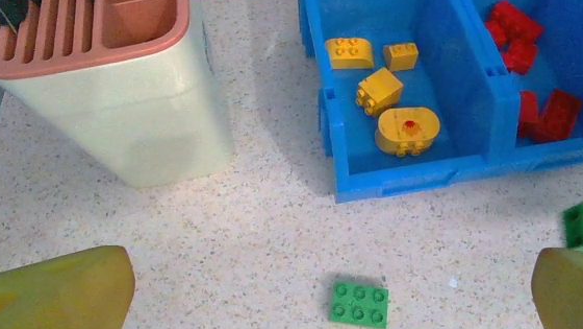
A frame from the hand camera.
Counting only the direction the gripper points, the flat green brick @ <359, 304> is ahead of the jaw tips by 17 centimetres.
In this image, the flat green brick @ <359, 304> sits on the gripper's right.
